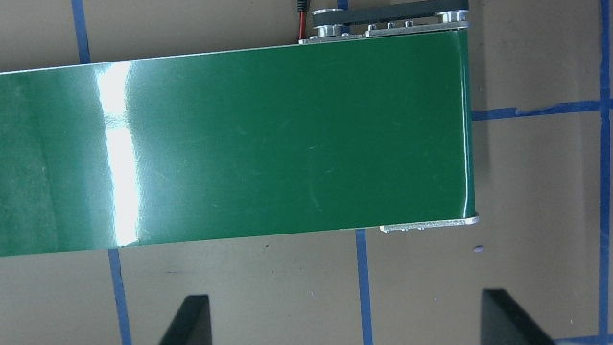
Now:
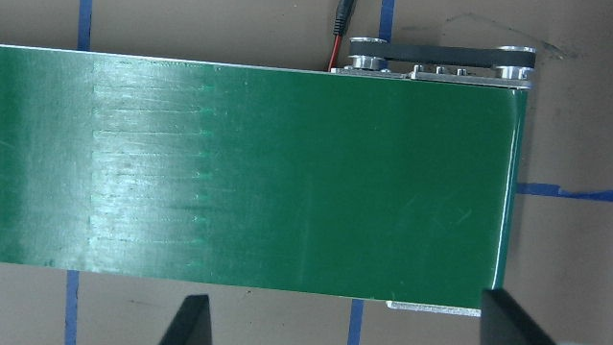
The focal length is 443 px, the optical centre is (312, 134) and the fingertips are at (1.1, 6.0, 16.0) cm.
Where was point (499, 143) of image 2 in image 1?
[451, 80]
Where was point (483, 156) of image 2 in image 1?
[439, 93]
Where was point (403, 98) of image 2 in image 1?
[363, 55]
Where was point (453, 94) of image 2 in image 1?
[404, 44]
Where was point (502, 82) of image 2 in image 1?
[443, 26]
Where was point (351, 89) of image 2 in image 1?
[318, 55]
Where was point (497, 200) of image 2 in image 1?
[458, 128]
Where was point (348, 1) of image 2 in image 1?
out of view
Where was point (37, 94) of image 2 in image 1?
[49, 108]
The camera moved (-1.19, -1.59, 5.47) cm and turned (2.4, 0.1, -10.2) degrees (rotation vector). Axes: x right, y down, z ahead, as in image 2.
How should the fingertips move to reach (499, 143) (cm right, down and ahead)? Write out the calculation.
In image 1: (451, 80)
Lens distortion: small
With the camera's turn undone = (451, 80) rotated by (-2.4, -0.1, 10.2) degrees = (455, 124)
Shift in x = 455 - 499 = -44 px
Pixels from centre = 455 - 312 = 143 px
Depth = (focal length * move right - pixels from centre * move ahead) / shift = (443 * (-1.19) - 143 * 5.47) / (-44) = (-527.17 - 782.21) / (-44) = -1309.38 / (-44) = 29.8 cm
Right of the camera = (x - centre x) * depth / focal length = (499 - 312) * 29.8 / 443 = 12.6 cm
Down from the camera = (y - centre y) * depth / focal length = (143 - 134) * 29.8 / 443 = 0.6 cm
From the fingertips = (right, down, depth) - fingertips = (12.6, 0.6, 29.8) - (1.1, 6.0, 16.0) = (11.5, -5.4, 13.8) cm
Would the fingertips close on that exact spot? no
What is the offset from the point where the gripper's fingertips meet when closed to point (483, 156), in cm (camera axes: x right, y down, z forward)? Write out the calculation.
In image 1: (439, 93)
Lens distortion: small
With the camera's turn undone = (439, 93) rotated by (-2.4, -0.1, 10.2) degrees = (442, 135)
Shift in x = 442 - 483 = -41 px
Pixels from centre = 442 - 312 = 130 px
Depth = (focal length * move right - pixels from centre * move ahead) / shift = (443 * (-1.19) - 130 * 5.47) / (-41) = (-527.17 - 711.1) / (-41) = -1238.27 / (-41) = 30.2 cm
Right of the camera = (x - centre x) * depth / focal length = (483 - 312) * 30.2 / 443 = 11.7 cm
Down from the camera = (y - centre y) * depth / focal length = (156 - 134) * 30.2 / 443 = 1.5 cm
From the fingertips = (right, down, depth) - fingertips = (11.7, 1.5, 30.2) - (1.1, 6.0, 16.0) = (10.6, -4.5, 14.2) cm
Would the fingertips close on that exact spot? no
